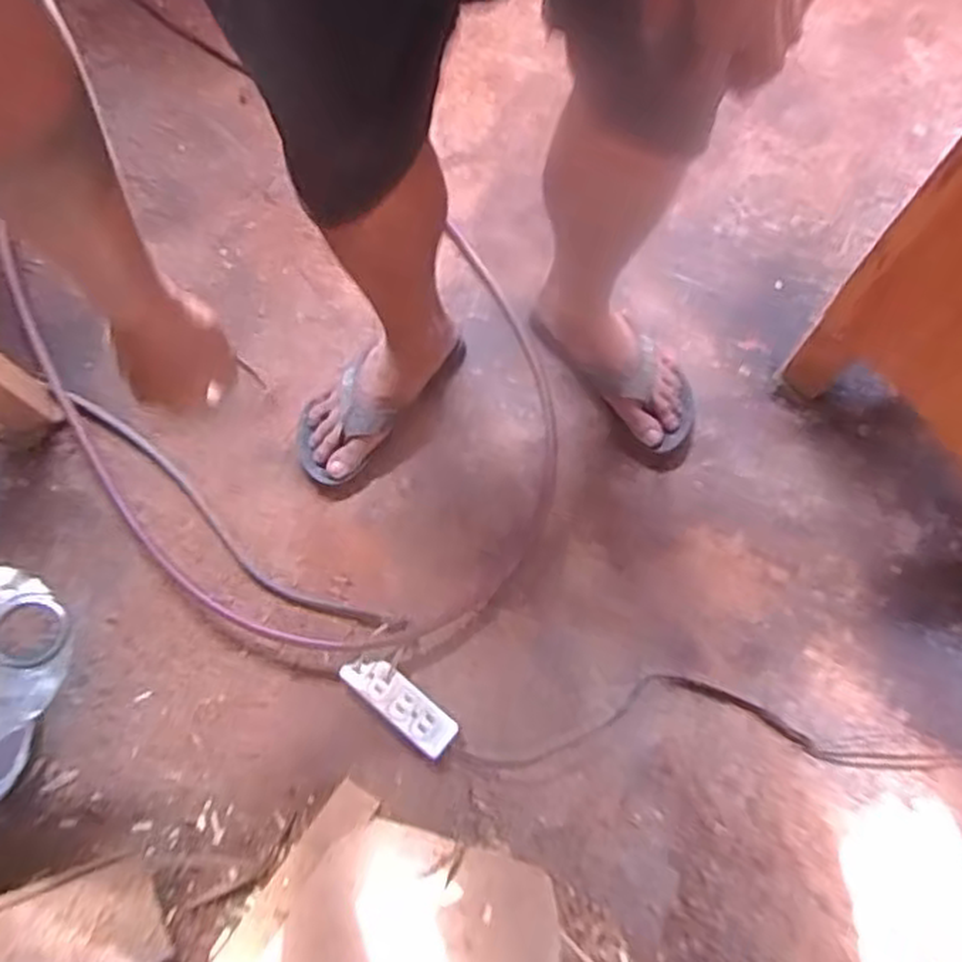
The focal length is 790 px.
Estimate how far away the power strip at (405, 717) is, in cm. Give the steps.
Edges: (345, 664), (444, 752)
True span ≈ 14.2 cm
Apparent span = √((444 − 345)² + (752 − 664)²) = 132 px
Distance from the camera = focal length × true span ÷ apparent span = 790 × 14.2 ÷ 132 = 85.0 cm
